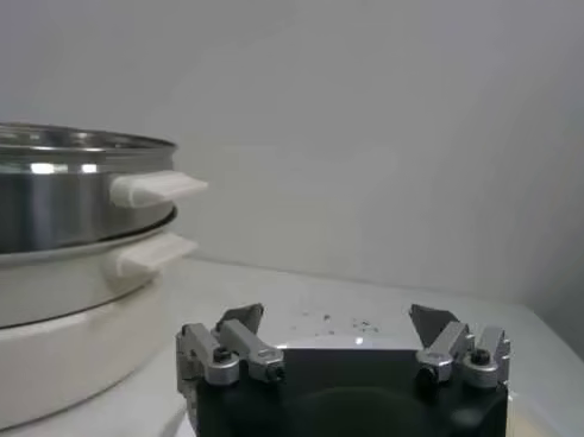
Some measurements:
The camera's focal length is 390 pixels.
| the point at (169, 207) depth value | 0.417 m |
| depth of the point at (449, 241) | 0.623 m |
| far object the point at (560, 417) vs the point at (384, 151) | The point at (384, 151) |
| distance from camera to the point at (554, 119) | 0.551 m |
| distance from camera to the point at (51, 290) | 0.303 m |
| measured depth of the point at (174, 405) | 0.363 m |
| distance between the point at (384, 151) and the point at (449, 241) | 0.182 m |
